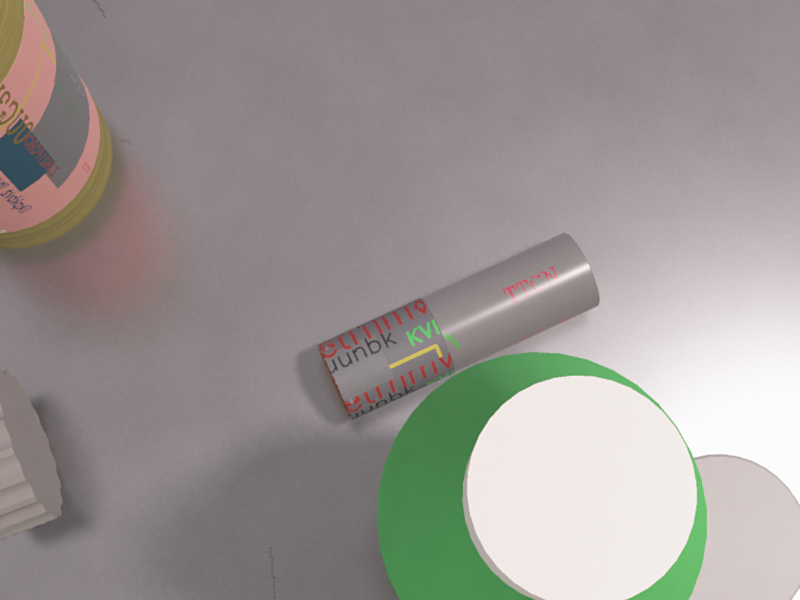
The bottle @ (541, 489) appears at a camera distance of 16.6 centimeters.
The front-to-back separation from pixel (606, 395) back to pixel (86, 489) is 15.6 centimeters.
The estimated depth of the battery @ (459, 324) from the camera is 31.3 centimeters.
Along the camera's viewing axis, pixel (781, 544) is 30.2 centimeters out.
